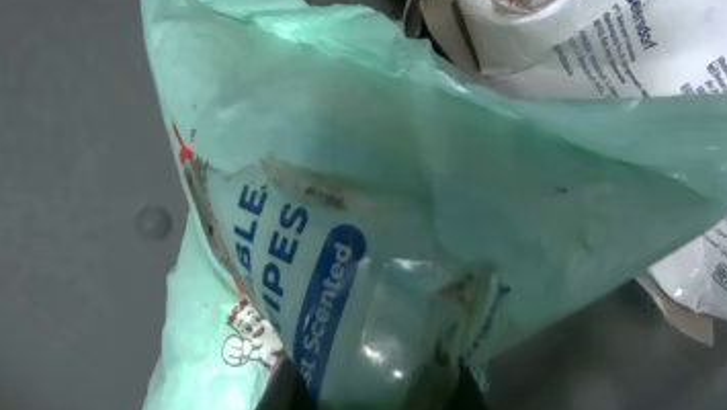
Q: distance camera point <152, 339>
A. 22 millimetres B. 71 millimetres C. 127 millimetres D. 40 millimetres
A: C. 127 millimetres
Q: For this image, is point <7, 214> less than 60 millimetres away from the camera?
A. No B. Yes
A: A. No
Q: I want to know how far point <152, 339> is from point <7, 214>.
A. 34 millimetres B. 23 millimetres C. 15 millimetres D. 51 millimetres
A: A. 34 millimetres
Q: what is distance of point <15, 242> to the camera
A. 121 millimetres B. 75 millimetres C. 46 millimetres D. 29 millimetres
A: A. 121 millimetres
Q: What's the straight distance from point <101, 304> over to point <15, 242>?
A. 34 millimetres B. 63 millimetres C. 19 millimetres
A: C. 19 millimetres
Q: I want to know how far point <115, 201> is from the camera.
A. 81 millimetres B. 118 millimetres
A: B. 118 millimetres
